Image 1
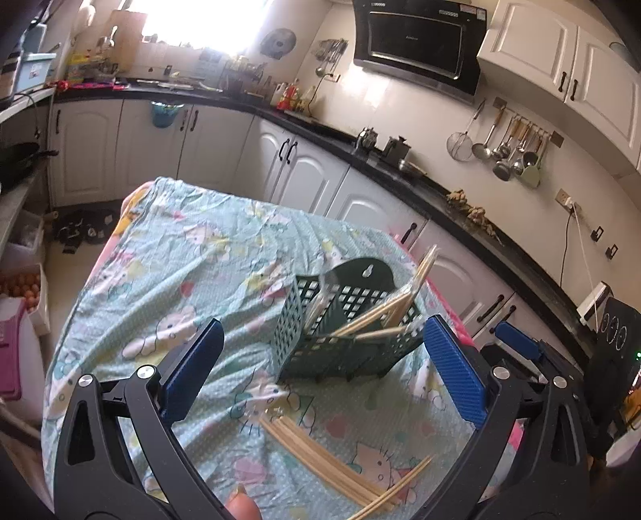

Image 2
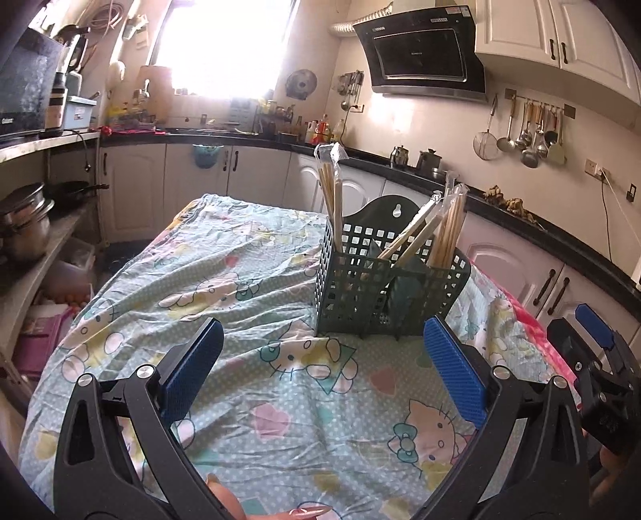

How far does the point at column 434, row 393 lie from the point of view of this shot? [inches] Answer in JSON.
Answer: {"value_in": 8.4}
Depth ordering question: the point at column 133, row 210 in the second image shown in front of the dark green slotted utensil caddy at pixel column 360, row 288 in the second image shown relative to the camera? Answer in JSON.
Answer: {"value": false}
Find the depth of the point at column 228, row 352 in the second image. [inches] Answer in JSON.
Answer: {"value_in": 8.6}
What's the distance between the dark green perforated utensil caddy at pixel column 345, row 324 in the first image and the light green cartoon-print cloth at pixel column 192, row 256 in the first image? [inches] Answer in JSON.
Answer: {"value_in": 11.1}
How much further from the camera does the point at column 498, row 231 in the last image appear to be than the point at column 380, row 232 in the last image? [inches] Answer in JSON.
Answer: {"value_in": 12.7}
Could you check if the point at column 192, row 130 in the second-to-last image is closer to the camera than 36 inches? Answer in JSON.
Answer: {"value": false}
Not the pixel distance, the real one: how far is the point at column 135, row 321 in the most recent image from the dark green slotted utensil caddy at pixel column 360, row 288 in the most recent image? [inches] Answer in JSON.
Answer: {"value_in": 10.1}
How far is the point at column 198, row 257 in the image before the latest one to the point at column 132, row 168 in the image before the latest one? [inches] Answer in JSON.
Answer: {"value_in": 44.6}
